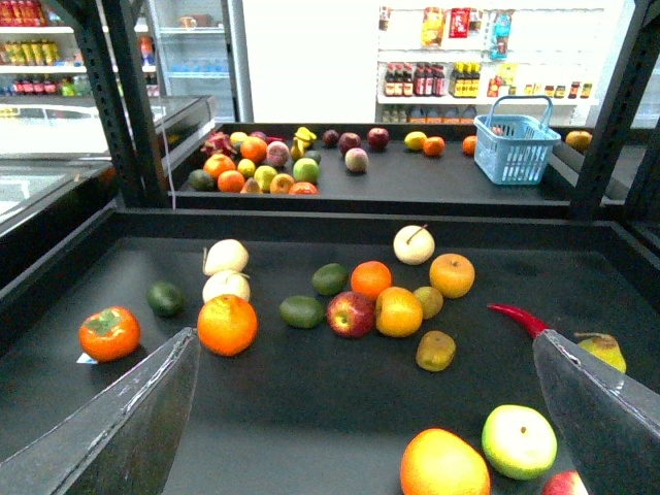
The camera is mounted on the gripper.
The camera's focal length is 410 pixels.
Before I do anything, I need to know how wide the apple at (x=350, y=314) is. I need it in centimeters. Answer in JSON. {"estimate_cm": 8.1}
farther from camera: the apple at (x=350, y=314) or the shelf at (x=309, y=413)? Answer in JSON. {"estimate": "apple"}
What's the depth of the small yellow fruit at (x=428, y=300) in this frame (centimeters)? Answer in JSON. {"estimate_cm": 74.1}
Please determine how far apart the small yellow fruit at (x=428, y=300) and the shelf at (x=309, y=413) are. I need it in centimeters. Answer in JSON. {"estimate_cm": 29.5}
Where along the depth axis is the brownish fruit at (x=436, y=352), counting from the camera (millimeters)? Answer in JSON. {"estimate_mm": 633}
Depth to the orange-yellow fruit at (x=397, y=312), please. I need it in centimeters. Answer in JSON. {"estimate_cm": 68.4}
